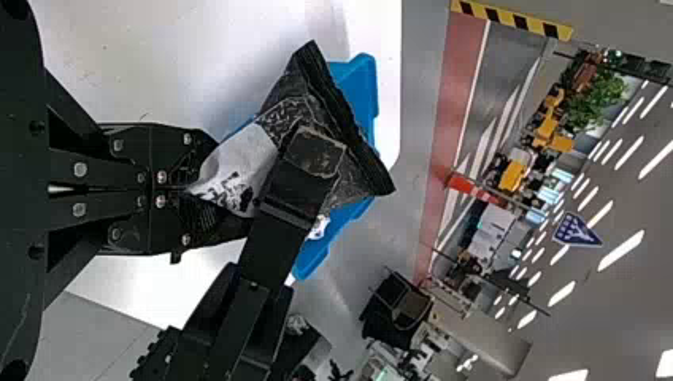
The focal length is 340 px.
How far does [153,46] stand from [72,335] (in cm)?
129.9

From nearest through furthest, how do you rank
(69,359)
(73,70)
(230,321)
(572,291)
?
(230,321) < (73,70) < (69,359) < (572,291)

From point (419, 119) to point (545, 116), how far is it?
7.362 meters

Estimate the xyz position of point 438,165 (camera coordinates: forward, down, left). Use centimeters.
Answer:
(422.9, -28.7, -125.5)

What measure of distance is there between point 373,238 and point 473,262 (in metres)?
5.496

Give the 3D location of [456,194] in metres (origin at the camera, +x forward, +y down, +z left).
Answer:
(5.963, 0.092, -2.074)

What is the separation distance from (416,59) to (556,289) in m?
5.808

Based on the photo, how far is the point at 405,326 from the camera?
4.383 metres

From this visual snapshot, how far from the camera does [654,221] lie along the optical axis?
15.335 feet

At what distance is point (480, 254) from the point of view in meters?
8.156

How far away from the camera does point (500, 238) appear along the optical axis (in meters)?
7.957

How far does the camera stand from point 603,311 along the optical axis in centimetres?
454.0

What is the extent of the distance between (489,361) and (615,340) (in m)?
2.652

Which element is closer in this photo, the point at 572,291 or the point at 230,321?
the point at 230,321

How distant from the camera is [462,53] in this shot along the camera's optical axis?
10.059 ft

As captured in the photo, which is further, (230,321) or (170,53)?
(170,53)

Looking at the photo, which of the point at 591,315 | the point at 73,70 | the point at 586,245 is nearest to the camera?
the point at 73,70

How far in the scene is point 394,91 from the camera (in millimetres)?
680

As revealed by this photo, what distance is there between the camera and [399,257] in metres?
4.919

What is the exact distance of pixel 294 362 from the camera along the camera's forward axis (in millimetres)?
2464

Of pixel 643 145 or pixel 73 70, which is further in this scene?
pixel 643 145

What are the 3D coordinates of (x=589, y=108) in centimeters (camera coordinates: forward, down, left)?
(907.6, -215.1, -674.2)

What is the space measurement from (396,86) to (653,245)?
5532 mm
